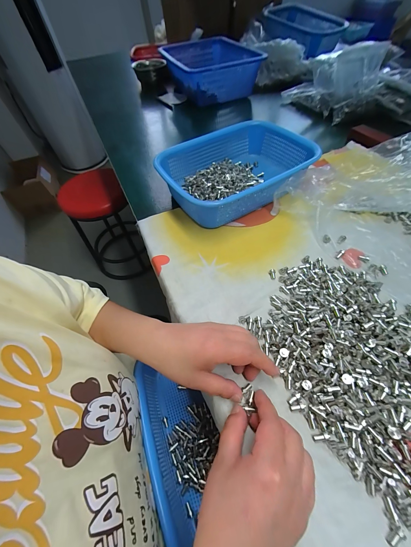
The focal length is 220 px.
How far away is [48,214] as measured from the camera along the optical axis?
5.173 ft

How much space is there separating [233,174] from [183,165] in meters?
0.111

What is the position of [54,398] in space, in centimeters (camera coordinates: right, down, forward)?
(-12.9, 10.8, 19.0)

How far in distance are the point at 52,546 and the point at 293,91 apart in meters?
0.982

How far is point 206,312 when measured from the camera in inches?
12.20

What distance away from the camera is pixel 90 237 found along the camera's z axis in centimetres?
141.4

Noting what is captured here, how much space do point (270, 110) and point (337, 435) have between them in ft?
2.777

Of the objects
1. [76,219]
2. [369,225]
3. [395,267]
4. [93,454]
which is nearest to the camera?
[93,454]

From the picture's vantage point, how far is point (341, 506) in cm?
19.7

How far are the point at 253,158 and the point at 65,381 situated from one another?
0.561 metres

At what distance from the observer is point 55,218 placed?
155.2cm

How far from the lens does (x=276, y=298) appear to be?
312 millimetres

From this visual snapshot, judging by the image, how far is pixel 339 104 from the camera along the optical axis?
0.590 m

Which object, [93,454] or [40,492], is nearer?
[40,492]

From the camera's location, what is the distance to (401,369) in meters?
0.249

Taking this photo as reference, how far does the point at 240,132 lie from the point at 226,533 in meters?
0.602

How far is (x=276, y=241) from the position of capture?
1.233 feet

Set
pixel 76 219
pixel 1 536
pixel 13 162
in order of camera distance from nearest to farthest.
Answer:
pixel 1 536 < pixel 76 219 < pixel 13 162

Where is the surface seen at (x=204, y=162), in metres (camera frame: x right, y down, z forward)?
(-0.002, -0.253, 0.502)

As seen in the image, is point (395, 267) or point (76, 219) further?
point (76, 219)

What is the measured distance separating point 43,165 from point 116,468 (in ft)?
7.861

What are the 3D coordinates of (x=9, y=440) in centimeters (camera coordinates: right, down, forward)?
(-14.2, 12.1, 16.1)

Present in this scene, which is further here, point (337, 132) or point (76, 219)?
point (76, 219)
